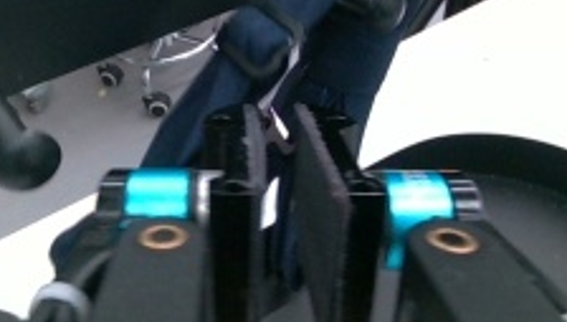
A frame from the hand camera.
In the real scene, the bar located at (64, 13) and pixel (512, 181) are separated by 263 millimeters, point to point.
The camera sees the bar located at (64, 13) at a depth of 107 millimeters.
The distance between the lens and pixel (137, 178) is 82 millimeters.
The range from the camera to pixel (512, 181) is 308 millimeters.
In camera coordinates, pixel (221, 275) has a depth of 81 millimeters.
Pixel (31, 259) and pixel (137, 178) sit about 248 millimeters from each other.
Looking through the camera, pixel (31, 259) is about 295 millimeters away.
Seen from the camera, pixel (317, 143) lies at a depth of 94 millimeters.
